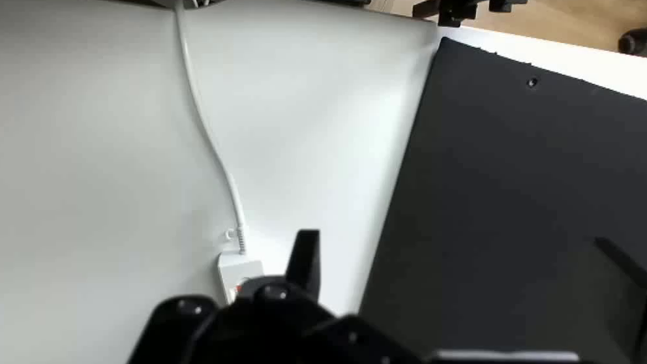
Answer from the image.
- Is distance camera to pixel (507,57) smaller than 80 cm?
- Yes
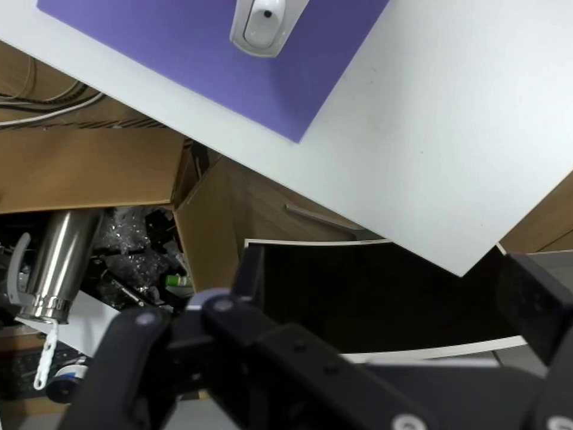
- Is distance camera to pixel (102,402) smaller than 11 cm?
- Yes
